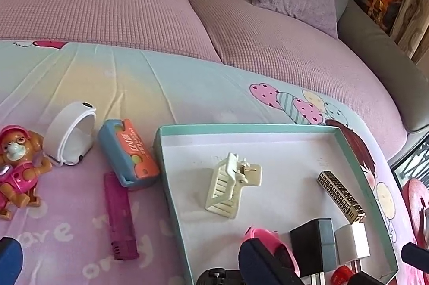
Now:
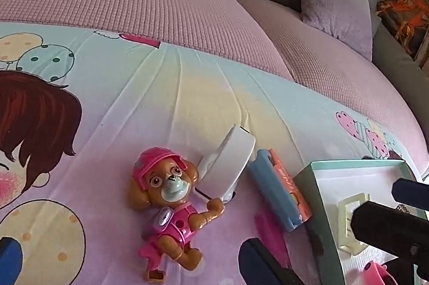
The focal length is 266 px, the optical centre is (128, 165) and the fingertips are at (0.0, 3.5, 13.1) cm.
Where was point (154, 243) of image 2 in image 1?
[0, 189]
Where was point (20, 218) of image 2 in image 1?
out of view
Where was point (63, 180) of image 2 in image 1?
out of view
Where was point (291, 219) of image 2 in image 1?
[125, 176]
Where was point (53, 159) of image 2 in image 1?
out of view
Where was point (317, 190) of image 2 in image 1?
[160, 151]
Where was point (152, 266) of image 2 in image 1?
out of view
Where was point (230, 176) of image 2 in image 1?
[59, 140]
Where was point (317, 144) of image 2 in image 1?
[206, 114]
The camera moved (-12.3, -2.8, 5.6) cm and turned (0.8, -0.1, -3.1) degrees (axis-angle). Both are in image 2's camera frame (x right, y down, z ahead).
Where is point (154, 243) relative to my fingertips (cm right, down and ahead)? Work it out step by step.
Match in image 1: (0, 189)
Lens distortion: too large to triangulate
Depth ≈ 14.7 cm
Right of the camera ≈ 1.5 cm
Down from the camera ≈ 4.5 cm
From the fingertips = (right, down, depth) − fingertips = (1.5, 4.5, 14.7) − (0.0, 3.5, 13.1) = (1.5, 1.0, 1.6) cm
Would closing now pinch that exact spot? maybe
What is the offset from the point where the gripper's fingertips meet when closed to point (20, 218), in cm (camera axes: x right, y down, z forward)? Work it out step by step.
Match in image 1: out of view, so can't triangulate
Depth ≈ 15.6 cm
Right of the camera ≈ -6.8 cm
Down from the camera ≈ 3.4 cm
From the fingertips = (right, down, depth) − fingertips = (-6.8, 3.4, 15.6) − (0.0, 3.5, 13.1) = (-6.8, -0.1, 2.5) cm
Would closing now pinch that exact spot? no
